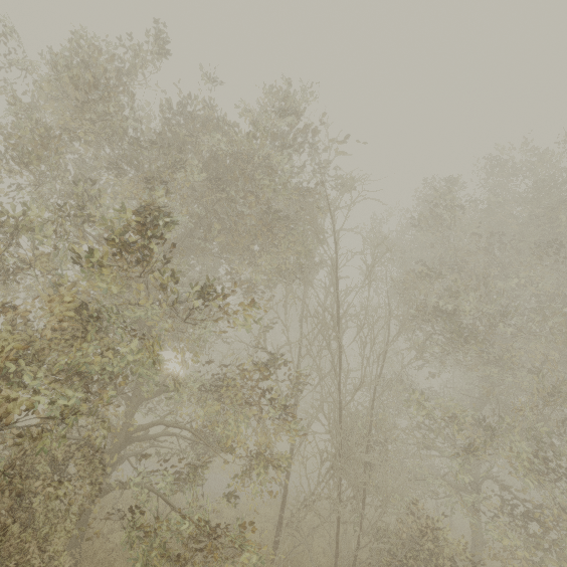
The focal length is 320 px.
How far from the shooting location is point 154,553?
18.8 feet

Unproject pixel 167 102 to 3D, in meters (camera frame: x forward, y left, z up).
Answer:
(8.07, 2.92, 4.52)

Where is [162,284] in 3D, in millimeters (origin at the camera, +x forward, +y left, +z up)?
(5082, 1956, -12)

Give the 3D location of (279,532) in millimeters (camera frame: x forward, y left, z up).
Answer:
(8459, 111, -6724)

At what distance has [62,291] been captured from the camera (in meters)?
3.92

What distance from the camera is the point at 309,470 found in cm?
2038

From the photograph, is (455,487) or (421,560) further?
(455,487)

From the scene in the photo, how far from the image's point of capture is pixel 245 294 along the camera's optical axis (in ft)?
31.2

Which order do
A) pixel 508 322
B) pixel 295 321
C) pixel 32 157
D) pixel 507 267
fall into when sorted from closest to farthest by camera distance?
pixel 32 157
pixel 507 267
pixel 508 322
pixel 295 321

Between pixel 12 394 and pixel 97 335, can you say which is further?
pixel 97 335

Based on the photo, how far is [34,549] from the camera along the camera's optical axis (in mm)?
4935

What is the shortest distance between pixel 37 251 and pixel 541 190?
14.4 metres

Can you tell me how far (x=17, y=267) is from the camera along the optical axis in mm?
5142

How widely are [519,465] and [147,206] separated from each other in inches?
389

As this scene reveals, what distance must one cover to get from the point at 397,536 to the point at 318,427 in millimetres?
29010

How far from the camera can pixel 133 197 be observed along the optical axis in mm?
8348

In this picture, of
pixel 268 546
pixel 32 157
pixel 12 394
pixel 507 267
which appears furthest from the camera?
pixel 507 267

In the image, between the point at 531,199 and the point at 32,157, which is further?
the point at 531,199

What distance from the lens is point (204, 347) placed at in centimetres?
1167

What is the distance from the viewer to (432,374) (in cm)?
1105

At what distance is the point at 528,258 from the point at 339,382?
7429mm

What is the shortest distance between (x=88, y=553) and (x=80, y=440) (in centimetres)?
287

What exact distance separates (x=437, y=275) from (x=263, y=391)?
20.9 feet
